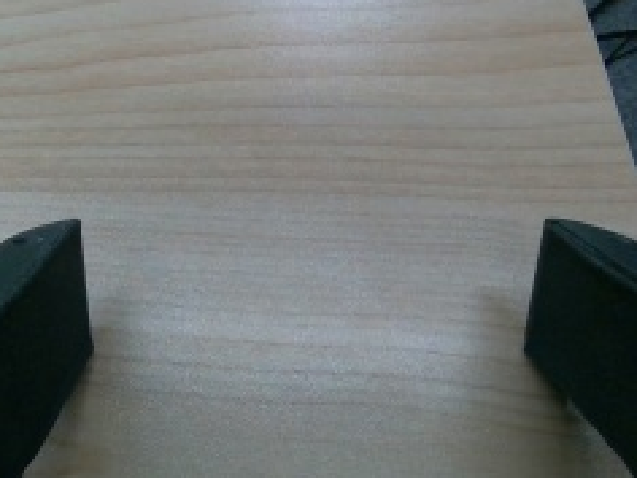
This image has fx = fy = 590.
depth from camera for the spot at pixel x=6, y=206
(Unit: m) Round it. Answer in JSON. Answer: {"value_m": 0.11}
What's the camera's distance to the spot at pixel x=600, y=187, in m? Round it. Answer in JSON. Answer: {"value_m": 0.12}
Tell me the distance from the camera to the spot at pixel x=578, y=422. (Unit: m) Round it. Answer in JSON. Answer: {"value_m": 0.10}
